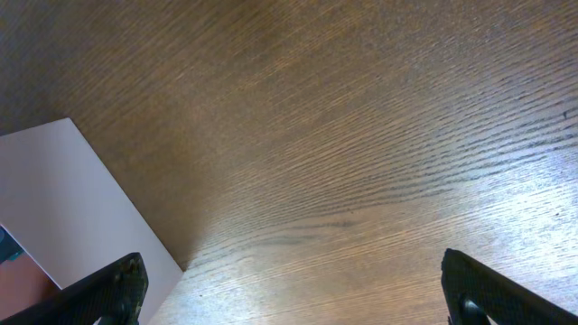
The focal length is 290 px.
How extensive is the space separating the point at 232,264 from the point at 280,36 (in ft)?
0.708

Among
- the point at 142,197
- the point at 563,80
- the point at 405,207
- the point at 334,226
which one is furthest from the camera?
the point at 142,197

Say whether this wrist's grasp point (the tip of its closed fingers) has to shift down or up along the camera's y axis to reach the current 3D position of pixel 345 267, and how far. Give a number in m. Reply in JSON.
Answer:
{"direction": "down", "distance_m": 0.060}

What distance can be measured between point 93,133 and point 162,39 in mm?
118

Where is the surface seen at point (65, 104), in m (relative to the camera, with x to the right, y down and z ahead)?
(-0.199, -0.052, 0.262)

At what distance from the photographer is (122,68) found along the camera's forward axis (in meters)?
0.234

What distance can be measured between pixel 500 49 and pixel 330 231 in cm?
17.3

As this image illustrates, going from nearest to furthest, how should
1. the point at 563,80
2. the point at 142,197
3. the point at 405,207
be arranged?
the point at 563,80 < the point at 405,207 < the point at 142,197

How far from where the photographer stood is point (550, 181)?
0.193m

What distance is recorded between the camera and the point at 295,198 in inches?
9.60

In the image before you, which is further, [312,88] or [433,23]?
[312,88]

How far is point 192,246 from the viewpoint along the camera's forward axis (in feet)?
0.968

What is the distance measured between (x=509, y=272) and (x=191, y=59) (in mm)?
294

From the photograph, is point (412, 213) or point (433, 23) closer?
point (433, 23)

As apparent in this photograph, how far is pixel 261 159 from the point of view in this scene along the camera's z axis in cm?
23.7

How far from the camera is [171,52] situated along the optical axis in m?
0.219

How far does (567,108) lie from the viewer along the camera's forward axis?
17.5cm

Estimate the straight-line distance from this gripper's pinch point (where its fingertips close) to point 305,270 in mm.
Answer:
192

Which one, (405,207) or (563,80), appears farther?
(405,207)

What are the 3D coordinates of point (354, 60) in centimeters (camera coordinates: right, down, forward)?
(4.5, -6.6, 19.1)

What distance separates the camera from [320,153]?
0.733ft

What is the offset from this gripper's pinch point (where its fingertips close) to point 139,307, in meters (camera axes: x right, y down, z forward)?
(-0.046, 0.011, -0.003)

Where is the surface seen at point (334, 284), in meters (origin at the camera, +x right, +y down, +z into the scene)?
(0.045, 0.115, 0.272)

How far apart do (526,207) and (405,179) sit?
0.084 meters

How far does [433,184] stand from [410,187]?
16 millimetres

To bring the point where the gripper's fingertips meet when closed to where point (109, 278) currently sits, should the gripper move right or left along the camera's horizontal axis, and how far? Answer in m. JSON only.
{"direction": "left", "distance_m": 0.047}

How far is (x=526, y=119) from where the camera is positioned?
0.182 metres
